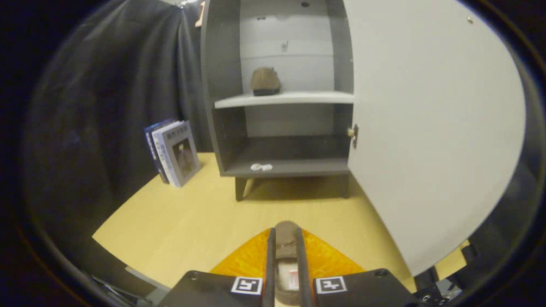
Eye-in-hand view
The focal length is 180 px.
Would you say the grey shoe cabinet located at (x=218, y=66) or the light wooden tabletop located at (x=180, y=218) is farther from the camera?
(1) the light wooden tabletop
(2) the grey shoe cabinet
1
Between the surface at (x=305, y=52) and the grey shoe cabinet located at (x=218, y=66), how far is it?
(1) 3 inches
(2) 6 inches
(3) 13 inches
3
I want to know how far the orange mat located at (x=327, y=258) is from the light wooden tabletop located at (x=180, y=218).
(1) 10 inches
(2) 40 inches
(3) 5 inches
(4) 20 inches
4
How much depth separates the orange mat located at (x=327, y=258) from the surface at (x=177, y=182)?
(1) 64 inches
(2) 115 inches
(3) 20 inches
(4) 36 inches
3
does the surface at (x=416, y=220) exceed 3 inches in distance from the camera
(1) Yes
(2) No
1
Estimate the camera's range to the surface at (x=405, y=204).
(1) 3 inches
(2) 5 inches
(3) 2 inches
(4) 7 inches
4
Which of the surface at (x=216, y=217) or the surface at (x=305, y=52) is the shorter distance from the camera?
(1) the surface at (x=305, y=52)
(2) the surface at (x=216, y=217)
2
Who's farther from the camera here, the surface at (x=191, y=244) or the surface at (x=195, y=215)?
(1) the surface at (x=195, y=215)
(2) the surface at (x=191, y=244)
1
